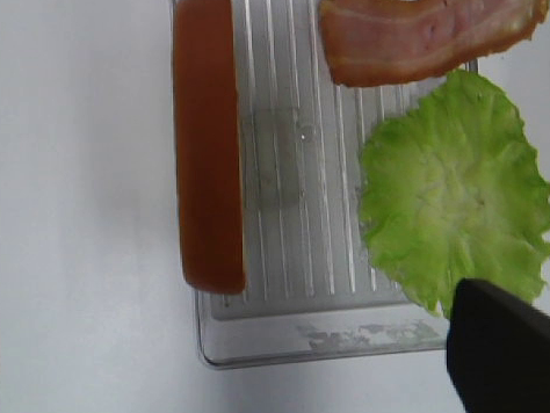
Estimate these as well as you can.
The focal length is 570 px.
[request] Is the left half of the image free of the lettuce at pixel (457, 207)?
[reply] yes
[request] With the camera held level facing south, which way from centre lies the lettuce at pixel (457, 207), east or west?
[reply] west
[request] In pixel coordinates where y counts downward from the top row, which of the lettuce at pixel (457, 207) or the bacon strip at pixel (485, 4) has the larger y value?
[reply] the lettuce
